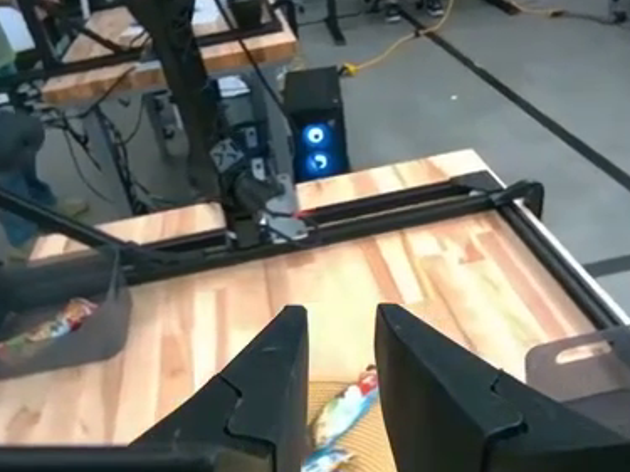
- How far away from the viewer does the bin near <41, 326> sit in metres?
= 0.69
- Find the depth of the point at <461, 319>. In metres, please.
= 0.64
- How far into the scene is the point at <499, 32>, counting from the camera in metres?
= 3.97
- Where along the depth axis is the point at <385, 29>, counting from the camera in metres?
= 4.36
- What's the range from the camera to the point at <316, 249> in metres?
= 0.79
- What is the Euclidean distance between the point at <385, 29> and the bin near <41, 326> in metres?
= 4.17
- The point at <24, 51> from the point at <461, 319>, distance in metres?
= 1.71
